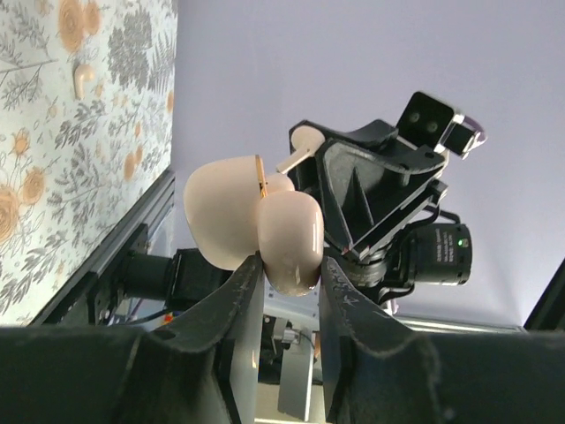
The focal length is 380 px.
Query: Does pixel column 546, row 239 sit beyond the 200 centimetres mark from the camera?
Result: No.
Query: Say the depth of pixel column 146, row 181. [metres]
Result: Looks like 0.616 metres.
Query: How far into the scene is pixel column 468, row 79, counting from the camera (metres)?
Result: 0.741 metres.
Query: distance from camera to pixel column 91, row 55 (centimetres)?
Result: Its depth is about 36.9 centimetres.
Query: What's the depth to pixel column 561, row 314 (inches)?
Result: Maybe 88.3 inches.
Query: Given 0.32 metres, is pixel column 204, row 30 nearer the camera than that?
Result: No.
